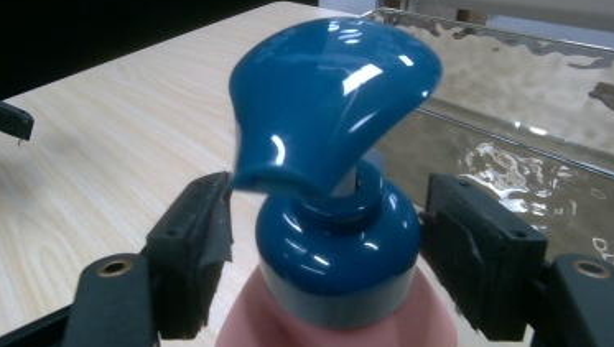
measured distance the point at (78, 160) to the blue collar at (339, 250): 33.9 cm
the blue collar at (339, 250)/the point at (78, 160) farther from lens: the point at (78, 160)
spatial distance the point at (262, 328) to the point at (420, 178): 17.6 cm
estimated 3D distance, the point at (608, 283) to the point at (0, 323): 27.9 cm
